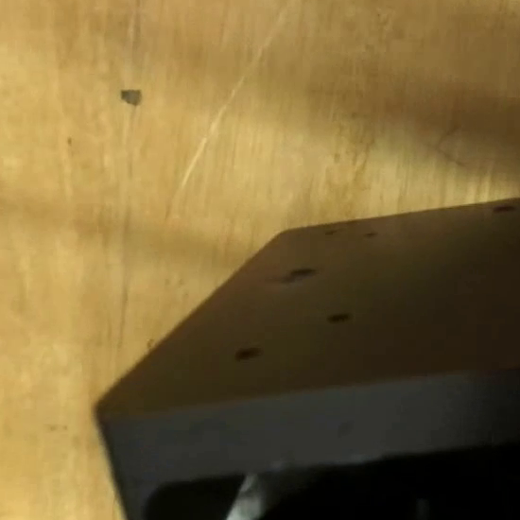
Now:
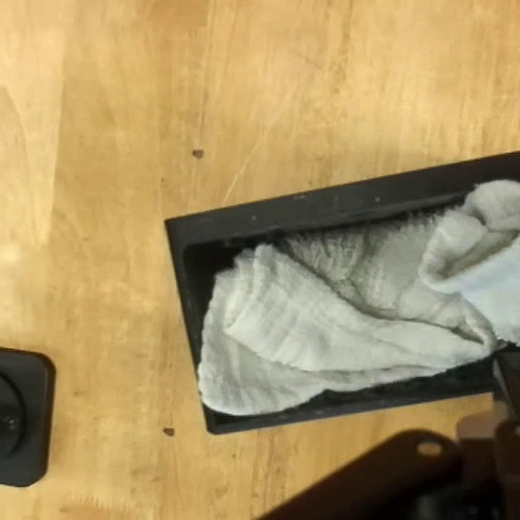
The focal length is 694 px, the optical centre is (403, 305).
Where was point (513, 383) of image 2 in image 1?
on the gripper
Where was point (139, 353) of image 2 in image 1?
[53, 423]
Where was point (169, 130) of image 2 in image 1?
[76, 51]
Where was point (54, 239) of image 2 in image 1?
out of view
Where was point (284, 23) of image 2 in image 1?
out of view
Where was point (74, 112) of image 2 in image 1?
out of view
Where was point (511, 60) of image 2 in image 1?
out of view
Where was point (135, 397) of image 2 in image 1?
[53, 487]
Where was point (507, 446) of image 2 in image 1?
on the gripper
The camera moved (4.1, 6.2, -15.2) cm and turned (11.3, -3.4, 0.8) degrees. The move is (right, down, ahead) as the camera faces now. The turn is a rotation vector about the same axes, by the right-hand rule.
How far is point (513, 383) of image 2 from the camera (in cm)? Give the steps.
Match in image 1: it moves with the camera, so can't triangulate
Depth by eye ~ 15.2 cm
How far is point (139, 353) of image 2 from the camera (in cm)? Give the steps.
Match in image 1: (53, 423)
Lens distortion: small
With the camera's turn undone = (53, 423) rotated by (-11.3, 3.4, -0.8) degrees = (88, 570)
Disparity in y = 570 - 353 = 217 px
Pixels from centre = 570 - 305 = 265 px
Depth = (focal length * move down - pixels from centre * move ahead) / disparity = (694 * 6.2 - 265 * (-15.2)) / 217 = (4302.8 - (-4028)) / 217 = 8330.8 / 217 = 38.4 cm
